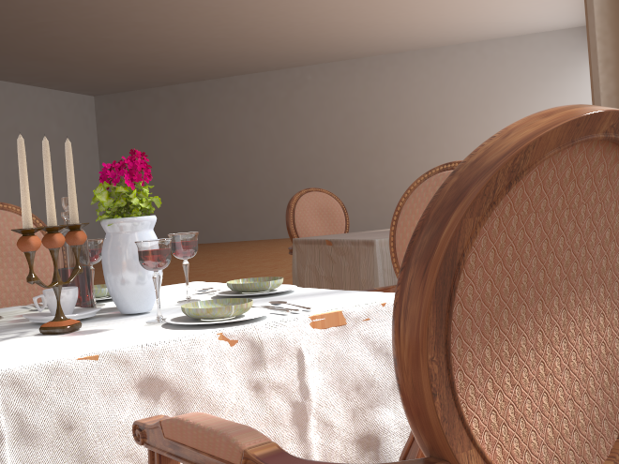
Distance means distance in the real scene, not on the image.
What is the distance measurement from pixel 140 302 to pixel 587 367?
83 cm

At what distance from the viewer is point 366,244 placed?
3.51 m

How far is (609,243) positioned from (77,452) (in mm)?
707

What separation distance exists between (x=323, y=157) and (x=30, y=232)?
720 inches

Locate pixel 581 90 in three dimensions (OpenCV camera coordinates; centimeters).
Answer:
(562, -295, 1768)

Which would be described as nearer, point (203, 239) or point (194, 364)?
point (194, 364)

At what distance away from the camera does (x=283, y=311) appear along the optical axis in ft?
4.44

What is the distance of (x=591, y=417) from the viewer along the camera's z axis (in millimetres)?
889

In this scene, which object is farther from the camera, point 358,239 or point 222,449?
point 358,239

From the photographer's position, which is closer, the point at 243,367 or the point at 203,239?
the point at 243,367

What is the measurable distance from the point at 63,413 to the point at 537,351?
0.61 m

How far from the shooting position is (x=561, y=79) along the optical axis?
17.8m

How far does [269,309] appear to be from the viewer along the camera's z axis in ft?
4.56

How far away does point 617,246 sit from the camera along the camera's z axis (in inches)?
35.6

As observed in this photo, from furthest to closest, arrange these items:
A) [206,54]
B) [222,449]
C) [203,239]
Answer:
[203,239] > [206,54] > [222,449]

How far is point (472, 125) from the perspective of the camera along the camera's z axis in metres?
18.4

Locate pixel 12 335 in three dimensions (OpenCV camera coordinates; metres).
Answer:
(-0.49, 0.17, 1.34)

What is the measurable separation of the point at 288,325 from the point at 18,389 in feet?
1.42

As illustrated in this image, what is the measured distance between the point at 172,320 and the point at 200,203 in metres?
19.3

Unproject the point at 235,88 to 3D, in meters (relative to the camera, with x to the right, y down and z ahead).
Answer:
(-1.78, -3.47, 19.98)

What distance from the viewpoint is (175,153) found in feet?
67.5

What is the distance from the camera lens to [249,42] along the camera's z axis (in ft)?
52.5

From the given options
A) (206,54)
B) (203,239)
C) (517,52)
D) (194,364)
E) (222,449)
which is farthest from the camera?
(203,239)
